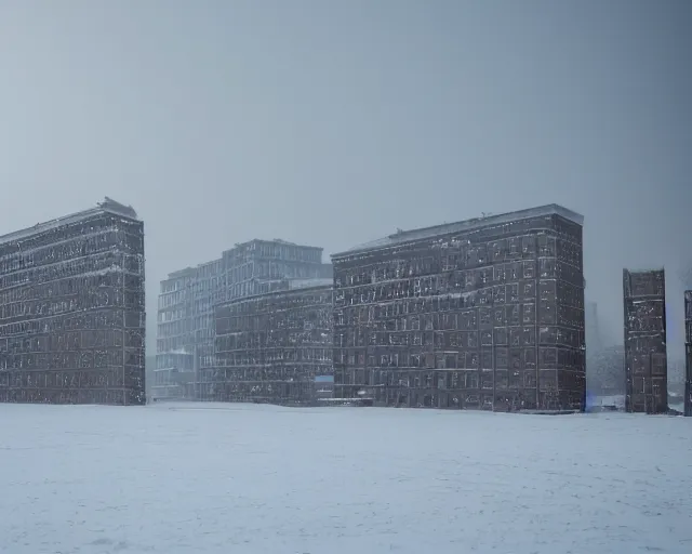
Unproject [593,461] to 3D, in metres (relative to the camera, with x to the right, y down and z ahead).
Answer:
(7.55, 5.63, 24.12)

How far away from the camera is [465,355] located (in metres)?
76.1

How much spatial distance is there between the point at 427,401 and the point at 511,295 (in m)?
15.0

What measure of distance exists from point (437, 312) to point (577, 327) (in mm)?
13845

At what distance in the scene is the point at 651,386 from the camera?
62750mm

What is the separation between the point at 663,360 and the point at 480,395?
17717 millimetres

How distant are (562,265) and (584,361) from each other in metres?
10.9

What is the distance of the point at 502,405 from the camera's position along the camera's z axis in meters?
71.8

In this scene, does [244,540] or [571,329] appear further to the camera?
[571,329]

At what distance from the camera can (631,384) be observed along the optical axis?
6356cm

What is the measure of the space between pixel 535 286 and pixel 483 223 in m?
8.55

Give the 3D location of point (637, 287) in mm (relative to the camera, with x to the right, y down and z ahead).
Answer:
(23529, 829, 63750)

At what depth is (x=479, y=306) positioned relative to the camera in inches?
2963

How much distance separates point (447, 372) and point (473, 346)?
4.11m

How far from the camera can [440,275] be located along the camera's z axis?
261ft

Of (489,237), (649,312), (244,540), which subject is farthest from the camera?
(489,237)

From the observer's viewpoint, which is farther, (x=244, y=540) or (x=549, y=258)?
(x=549, y=258)

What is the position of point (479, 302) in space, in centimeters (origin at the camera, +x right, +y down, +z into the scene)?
(1273, 242, 7525)

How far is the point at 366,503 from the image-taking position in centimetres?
1596

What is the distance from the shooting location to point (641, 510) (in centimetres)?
1533

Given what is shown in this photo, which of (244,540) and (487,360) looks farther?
(487,360)

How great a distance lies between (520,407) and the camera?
7044 centimetres

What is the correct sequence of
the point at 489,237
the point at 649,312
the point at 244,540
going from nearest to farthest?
the point at 244,540, the point at 649,312, the point at 489,237
